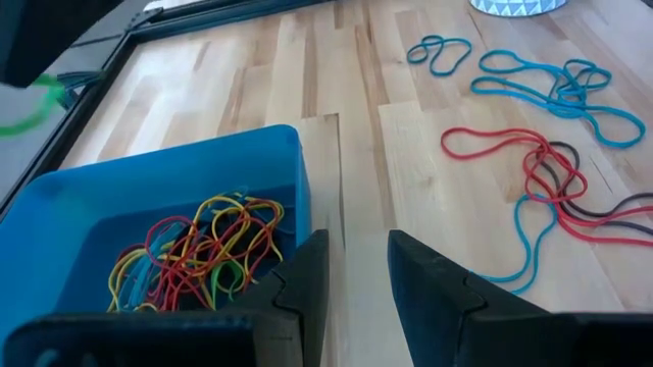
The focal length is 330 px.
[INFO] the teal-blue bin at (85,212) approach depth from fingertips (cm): 20.2
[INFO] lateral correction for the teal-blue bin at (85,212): left
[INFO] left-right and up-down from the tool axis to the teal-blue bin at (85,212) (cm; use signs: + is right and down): (-25.6, 8.1)
